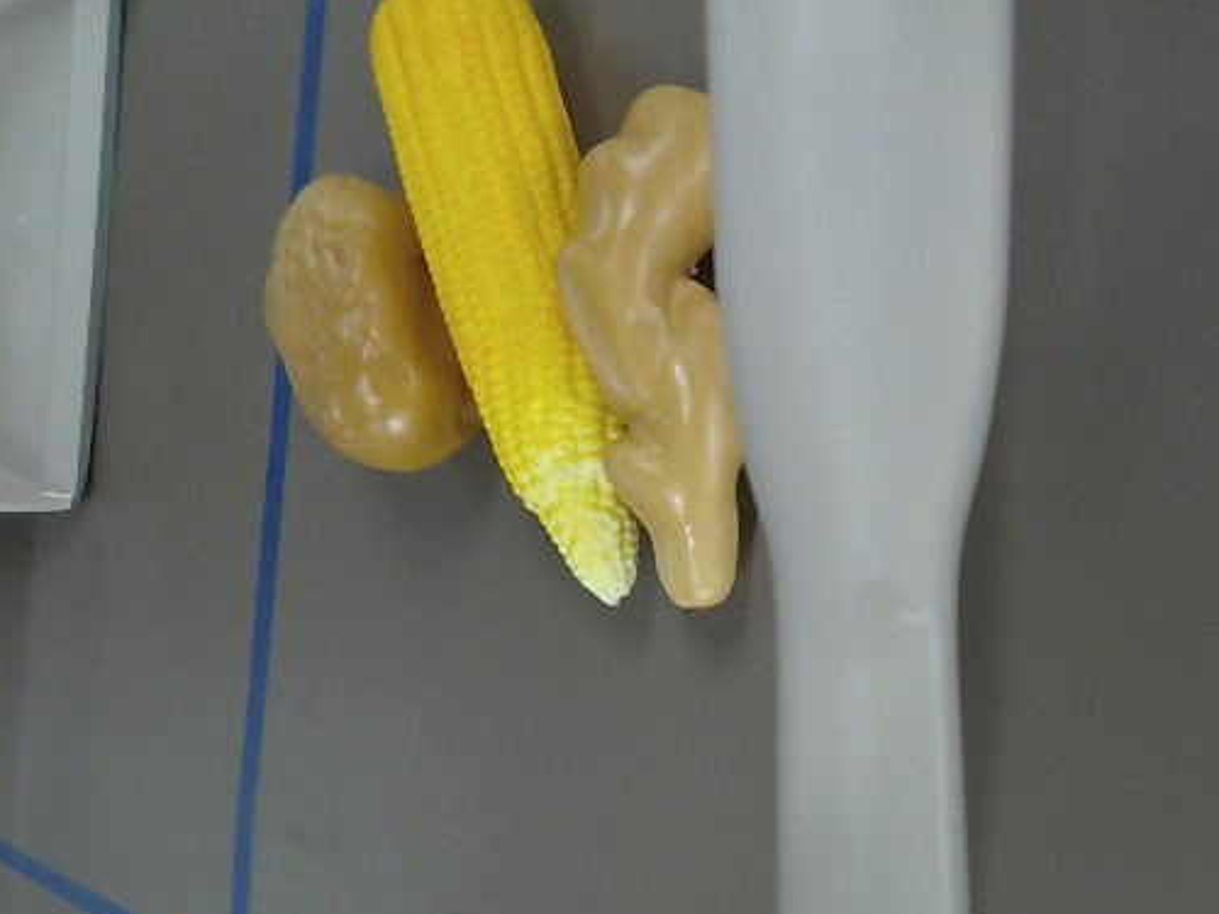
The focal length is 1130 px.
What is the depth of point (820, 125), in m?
0.137
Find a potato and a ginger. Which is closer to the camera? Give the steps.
Potato: pixel (352, 313), depth: about 31.4 cm
Ginger: pixel (644, 322), depth: about 27.8 cm
Comparison: 27.8 < 31.4
Closer to the camera: ginger
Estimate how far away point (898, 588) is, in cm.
13.6
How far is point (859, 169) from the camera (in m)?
0.136
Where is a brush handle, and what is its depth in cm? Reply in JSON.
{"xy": [861, 106], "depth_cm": 13.6}
